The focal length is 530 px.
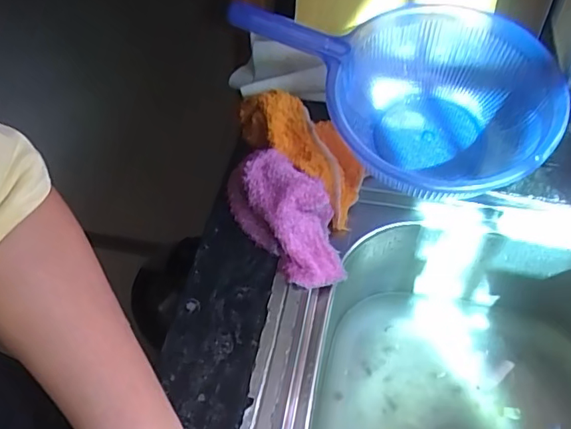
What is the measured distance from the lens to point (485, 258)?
0.624m

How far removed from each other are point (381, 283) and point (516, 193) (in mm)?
194

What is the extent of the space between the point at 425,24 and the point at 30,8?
83.4cm

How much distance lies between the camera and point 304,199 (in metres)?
0.529

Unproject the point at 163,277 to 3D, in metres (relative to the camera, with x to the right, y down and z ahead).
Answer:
(-0.275, 0.141, 1.193)

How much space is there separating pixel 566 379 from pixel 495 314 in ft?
0.380

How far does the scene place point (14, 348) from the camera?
0.304 metres

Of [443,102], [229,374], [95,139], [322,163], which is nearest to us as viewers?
[229,374]

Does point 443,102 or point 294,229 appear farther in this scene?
point 443,102

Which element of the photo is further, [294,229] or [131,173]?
[131,173]

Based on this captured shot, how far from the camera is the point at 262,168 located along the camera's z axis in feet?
1.815

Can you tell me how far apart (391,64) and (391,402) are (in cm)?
41.3

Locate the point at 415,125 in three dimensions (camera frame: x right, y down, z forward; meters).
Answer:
(0.160, -0.110, 0.656)

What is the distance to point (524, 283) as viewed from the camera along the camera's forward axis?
0.644 metres

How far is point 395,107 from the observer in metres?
0.656

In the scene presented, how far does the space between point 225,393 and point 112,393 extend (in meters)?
0.172

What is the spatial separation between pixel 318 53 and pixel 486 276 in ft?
1.108

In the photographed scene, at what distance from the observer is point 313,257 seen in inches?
20.69

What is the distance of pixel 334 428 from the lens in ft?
2.029

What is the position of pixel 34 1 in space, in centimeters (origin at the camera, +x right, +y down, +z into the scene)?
(-50.0, -42.3, 106.6)

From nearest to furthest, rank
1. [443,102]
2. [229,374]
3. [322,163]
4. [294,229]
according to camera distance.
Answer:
[229,374] → [294,229] → [322,163] → [443,102]

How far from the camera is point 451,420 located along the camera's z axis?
0.614 meters

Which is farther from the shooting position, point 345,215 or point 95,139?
point 95,139
